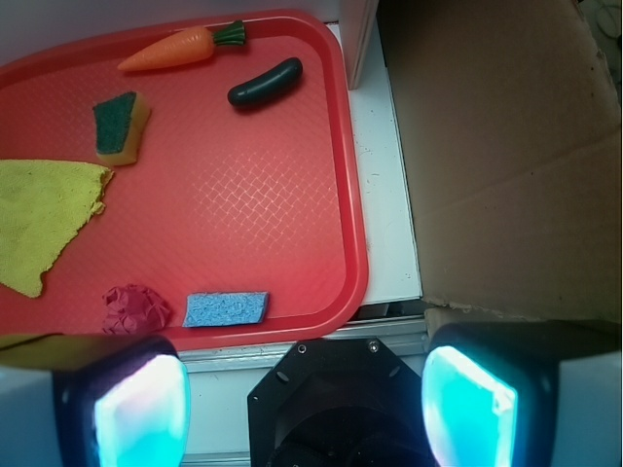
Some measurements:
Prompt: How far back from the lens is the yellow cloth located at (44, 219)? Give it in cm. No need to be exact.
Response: 31 cm

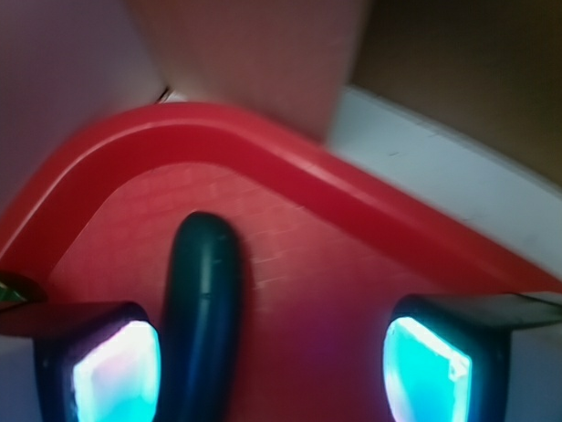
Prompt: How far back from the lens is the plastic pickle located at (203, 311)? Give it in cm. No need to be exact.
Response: 9 cm

